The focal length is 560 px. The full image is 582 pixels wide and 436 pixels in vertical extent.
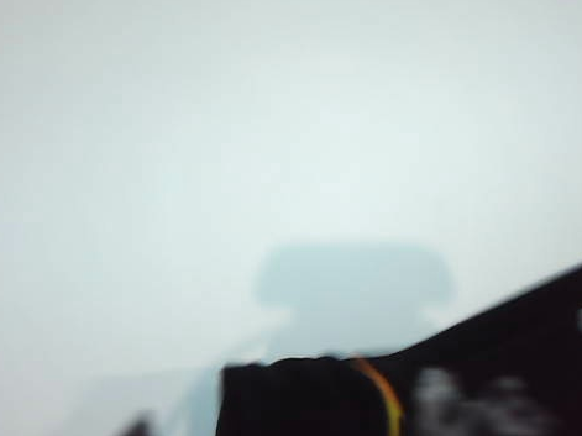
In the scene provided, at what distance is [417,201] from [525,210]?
0.183 feet

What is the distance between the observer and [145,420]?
234mm

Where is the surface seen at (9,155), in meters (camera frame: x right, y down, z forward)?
(-0.129, -0.029, 0.268)

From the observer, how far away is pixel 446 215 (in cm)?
27.2

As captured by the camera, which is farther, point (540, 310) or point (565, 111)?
point (565, 111)

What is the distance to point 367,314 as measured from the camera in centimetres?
25.4

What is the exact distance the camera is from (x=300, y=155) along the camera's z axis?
0.278m

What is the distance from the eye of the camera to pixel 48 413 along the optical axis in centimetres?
23.3

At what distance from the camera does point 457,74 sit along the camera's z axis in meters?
0.300

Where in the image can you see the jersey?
(481,411)

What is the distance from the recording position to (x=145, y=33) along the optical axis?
0.294 meters

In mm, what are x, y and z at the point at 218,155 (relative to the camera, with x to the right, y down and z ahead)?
(-35, -31, 275)

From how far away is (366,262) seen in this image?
0.262 meters

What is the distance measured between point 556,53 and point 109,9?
0.244 m

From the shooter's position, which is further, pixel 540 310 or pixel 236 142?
pixel 236 142

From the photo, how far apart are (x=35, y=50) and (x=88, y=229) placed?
98 millimetres

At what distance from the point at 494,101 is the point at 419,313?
0.125 meters
